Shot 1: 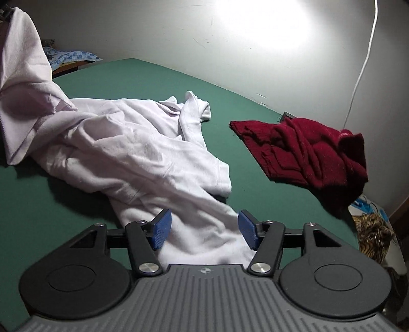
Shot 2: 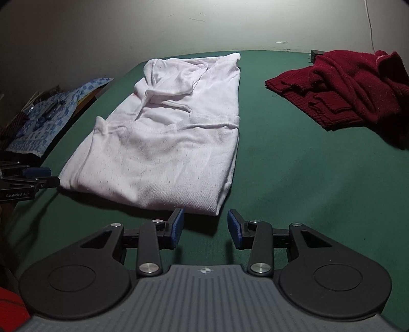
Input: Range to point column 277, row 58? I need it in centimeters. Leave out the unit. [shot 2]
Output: 48.0
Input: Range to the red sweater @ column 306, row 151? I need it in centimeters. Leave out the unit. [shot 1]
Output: 36.2
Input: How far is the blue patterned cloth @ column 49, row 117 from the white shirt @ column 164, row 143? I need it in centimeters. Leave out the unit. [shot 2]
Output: 63.4
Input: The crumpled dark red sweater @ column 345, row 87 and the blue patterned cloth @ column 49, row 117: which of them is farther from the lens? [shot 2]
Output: blue patterned cloth
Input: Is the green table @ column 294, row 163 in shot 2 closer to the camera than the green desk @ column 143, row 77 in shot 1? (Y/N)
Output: Y.
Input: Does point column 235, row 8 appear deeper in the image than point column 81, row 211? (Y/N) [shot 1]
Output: Y.
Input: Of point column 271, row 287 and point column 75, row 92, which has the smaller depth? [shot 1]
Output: point column 271, row 287
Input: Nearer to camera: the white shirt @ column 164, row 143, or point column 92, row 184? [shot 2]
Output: point column 92, row 184
